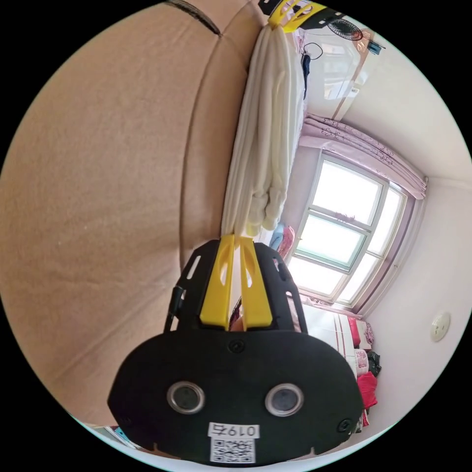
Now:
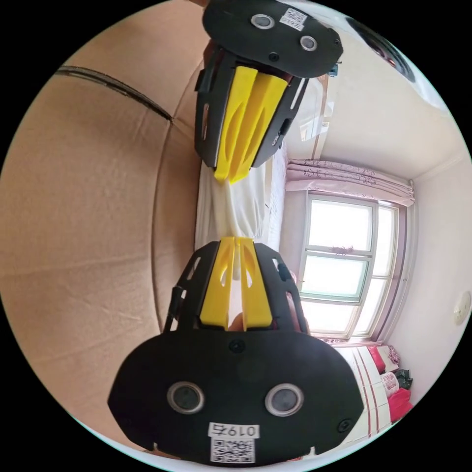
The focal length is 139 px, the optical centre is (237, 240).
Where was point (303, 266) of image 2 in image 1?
[303, 225]
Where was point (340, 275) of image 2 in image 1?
[337, 241]
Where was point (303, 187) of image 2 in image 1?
[317, 145]
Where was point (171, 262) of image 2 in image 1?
[202, 209]
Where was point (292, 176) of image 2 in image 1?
[308, 131]
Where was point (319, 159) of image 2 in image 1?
[340, 121]
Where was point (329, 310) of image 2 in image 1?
[319, 272]
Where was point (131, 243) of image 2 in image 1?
[157, 181]
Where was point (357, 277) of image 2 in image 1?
[352, 247]
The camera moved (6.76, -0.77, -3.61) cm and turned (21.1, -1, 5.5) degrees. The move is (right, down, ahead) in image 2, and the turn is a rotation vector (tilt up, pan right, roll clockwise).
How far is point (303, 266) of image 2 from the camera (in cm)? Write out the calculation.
In image 1: (303, 225)
Lens distortion: too large to triangulate
Depth: about 307.2 cm
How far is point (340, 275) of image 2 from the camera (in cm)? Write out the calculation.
In image 1: (337, 241)
Lens distortion: too large to triangulate
Depth: about 285.3 cm
